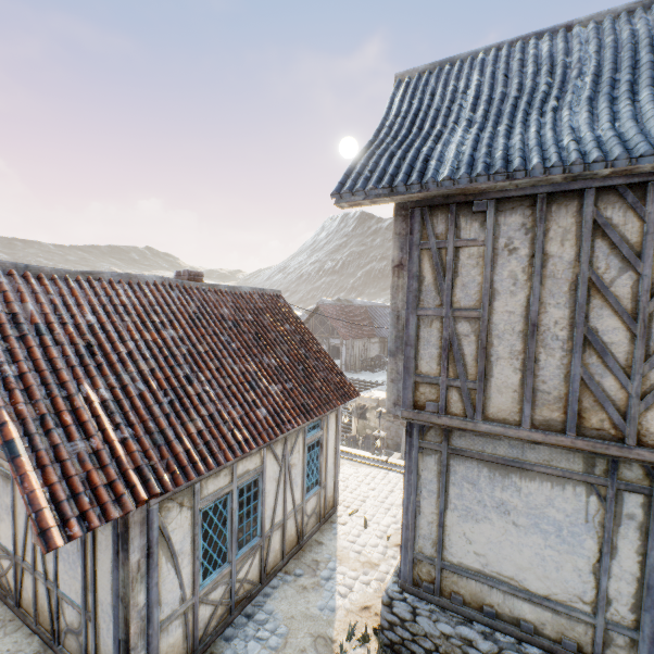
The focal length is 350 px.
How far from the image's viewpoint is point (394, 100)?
6.31 meters

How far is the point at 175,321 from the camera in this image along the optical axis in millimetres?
7197

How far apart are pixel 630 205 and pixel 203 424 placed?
6.38 m

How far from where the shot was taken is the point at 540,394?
404 centimetres

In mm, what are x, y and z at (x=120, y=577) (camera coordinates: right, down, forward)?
(-2675, 3246, 4482)

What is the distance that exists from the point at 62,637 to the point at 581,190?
945cm

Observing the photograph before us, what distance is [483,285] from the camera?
428 centimetres

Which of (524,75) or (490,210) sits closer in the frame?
(490,210)

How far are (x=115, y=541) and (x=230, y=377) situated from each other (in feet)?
10.5

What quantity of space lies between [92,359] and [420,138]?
19.1ft

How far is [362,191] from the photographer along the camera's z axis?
4560 millimetres

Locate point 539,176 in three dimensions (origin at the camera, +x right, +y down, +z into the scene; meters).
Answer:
(2.25, -1.59, 3.67)

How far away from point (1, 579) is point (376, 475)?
9206mm

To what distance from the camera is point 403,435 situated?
66.7 feet

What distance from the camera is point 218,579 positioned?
5678mm

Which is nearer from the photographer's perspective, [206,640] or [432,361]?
[432,361]

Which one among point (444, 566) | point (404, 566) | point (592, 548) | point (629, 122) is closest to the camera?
point (629, 122)

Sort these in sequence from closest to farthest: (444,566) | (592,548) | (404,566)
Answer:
(592,548) → (444,566) → (404,566)

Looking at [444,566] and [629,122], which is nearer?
[629,122]

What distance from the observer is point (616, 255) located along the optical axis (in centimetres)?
368

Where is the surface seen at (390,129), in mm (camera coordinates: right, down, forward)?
(1014, -3124, 5560)

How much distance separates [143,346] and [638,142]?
714cm

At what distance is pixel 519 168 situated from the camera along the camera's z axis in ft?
12.0
